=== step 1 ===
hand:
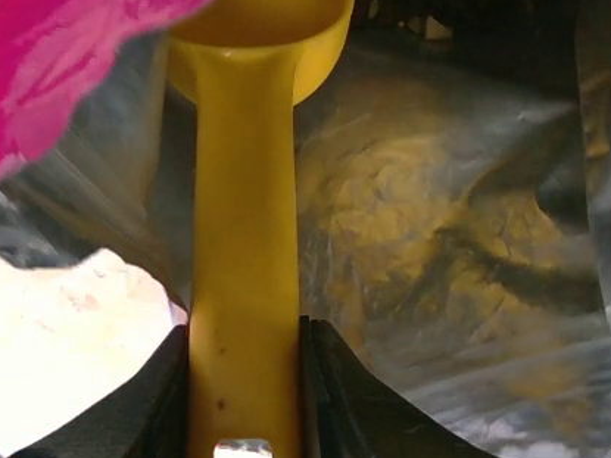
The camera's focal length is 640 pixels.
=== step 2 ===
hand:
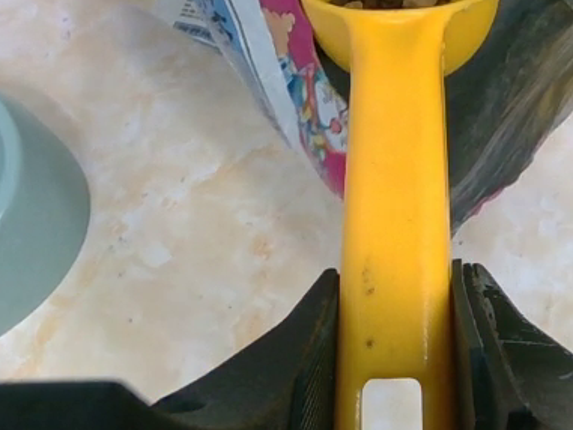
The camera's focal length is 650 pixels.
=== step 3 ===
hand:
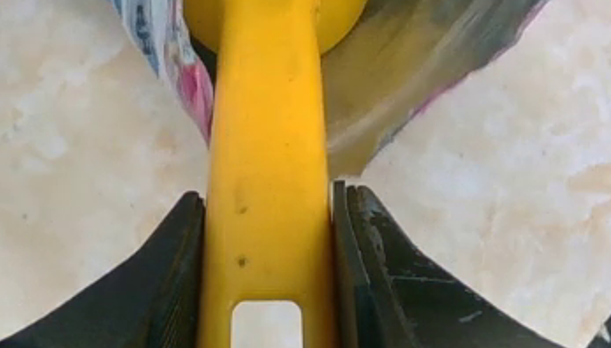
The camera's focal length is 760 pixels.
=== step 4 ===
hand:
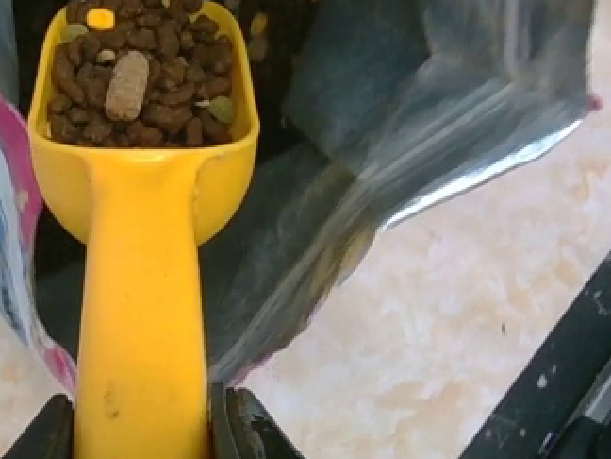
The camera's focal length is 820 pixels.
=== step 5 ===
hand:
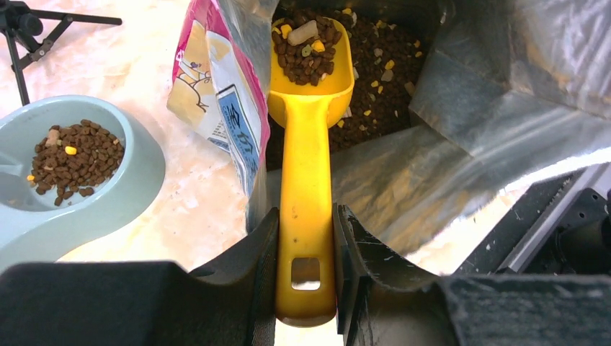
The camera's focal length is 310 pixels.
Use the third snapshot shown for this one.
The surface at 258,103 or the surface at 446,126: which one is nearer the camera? The surface at 258,103, by the look of it.
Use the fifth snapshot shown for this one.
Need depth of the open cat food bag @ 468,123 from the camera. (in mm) Somewhere near 159 mm.
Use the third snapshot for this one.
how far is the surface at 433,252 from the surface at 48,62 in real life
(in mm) 212 mm or so.
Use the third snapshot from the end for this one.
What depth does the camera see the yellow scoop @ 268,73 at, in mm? Looks like 152 mm.
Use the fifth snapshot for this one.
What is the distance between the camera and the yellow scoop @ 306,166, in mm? 139 mm from the camera.
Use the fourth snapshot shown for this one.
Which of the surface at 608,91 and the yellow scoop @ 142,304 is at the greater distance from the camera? That would be the surface at 608,91.
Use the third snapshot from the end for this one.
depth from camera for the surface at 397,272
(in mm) About 105 mm.
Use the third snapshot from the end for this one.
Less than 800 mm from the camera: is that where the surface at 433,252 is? Yes.
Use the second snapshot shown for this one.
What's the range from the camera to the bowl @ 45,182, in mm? It's 347 mm away.
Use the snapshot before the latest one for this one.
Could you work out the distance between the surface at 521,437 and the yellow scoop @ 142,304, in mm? Roughly 373 mm.
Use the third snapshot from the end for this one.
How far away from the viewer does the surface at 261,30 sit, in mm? I'd estimate 162 mm.
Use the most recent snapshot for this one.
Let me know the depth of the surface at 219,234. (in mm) 334 mm from the camera.
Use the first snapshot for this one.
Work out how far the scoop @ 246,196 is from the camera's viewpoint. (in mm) The depth is 128 mm.
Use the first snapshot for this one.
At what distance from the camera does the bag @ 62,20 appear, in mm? I'd say 85 mm.
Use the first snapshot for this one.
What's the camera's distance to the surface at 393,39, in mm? Looks like 279 mm.
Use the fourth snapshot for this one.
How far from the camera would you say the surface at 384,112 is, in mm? Roughly 265 mm from the viewpoint.
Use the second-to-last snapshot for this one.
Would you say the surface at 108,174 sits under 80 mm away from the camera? No.
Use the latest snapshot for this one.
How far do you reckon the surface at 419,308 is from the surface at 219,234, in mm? Around 316 mm, point to point.
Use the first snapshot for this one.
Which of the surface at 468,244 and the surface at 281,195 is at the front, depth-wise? The surface at 281,195, it seems.
